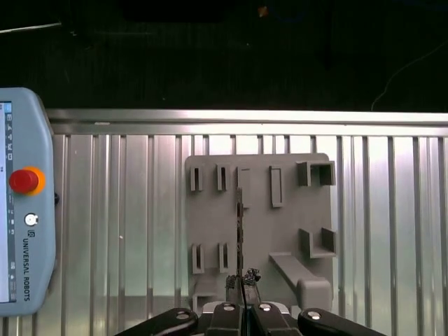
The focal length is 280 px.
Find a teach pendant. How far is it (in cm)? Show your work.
Location: (21, 203)
Edge pixels: (27, 314), (28, 89)
Apparent size = √((28 − 27)² + (314 − 89)²) = 225 px
Actual size ≈ 29.1 cm
Depth = focal length × actual size ÷ apparent size = 280 × 29.1 ÷ 225 = 36.2 cm
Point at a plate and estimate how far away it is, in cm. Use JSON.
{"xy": [280, 232], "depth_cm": 39.6}
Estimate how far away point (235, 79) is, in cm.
125.5
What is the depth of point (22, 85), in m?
1.224
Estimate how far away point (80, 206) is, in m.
0.392
